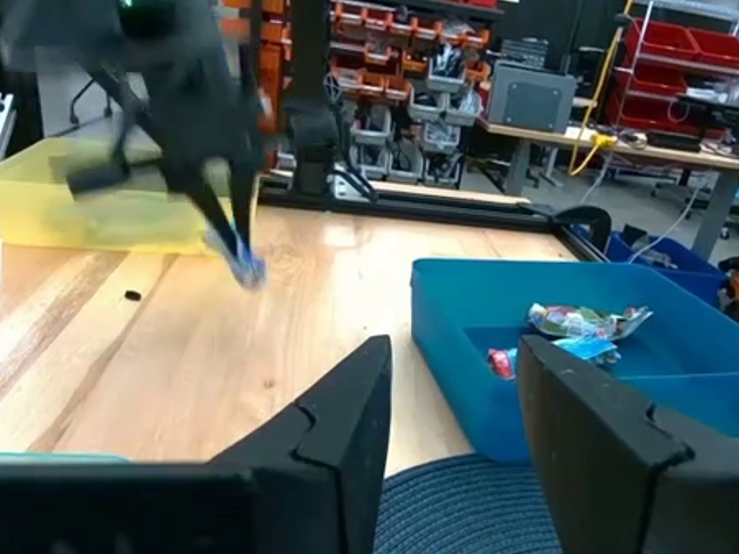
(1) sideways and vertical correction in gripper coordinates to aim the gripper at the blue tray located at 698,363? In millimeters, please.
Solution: Move the gripper 246 millimeters to the right and 188 millimeters down.
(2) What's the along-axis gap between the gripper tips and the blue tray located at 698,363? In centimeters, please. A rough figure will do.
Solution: Estimated 31 centimeters.
